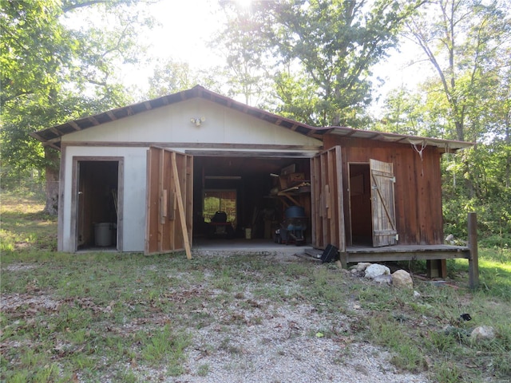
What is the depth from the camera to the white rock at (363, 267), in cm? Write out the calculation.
Edge pixels: (355, 265), (369, 265)
True span across the view ≈ 26.2 cm
Span in the image = 369 - 355 = 14 px
Focal length ≈ 320 px
Distance = focal length * true span / span in the image = 320 * 26.2 / 14 = 598.9 cm
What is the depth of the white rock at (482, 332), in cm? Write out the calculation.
Edge pixels: (470, 334), (494, 332)
True span across the view ≈ 23.4 cm
Span in the image = sqrt((494 - 470)^2 + (334 - 332)^2) = 24 px
Distance = focal length * true span / span in the image = 320 * 23.4 / 24 = 312.0 cm
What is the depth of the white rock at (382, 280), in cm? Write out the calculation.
Edge pixels: (373, 280), (391, 279)
True span across the view ≈ 30.1 cm
Span in the image = sqrt((391 - 373)^2 + (280 - 279)^2) = 18 px
Distance = focal length * true span / span in the image = 320 * 30.1 / 18 = 535.1 cm
